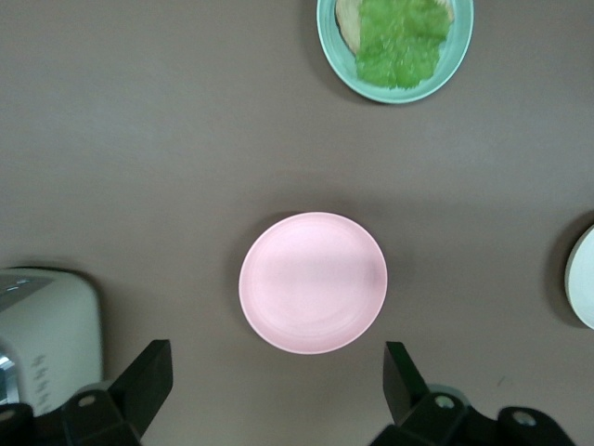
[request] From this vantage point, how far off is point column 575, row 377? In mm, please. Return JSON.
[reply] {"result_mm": 587}
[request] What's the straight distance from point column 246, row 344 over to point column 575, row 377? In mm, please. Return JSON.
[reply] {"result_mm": 542}
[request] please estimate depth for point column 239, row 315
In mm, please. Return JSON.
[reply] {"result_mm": 489}
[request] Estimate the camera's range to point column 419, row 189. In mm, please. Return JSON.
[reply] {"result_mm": 492}
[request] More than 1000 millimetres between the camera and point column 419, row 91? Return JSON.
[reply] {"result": false}
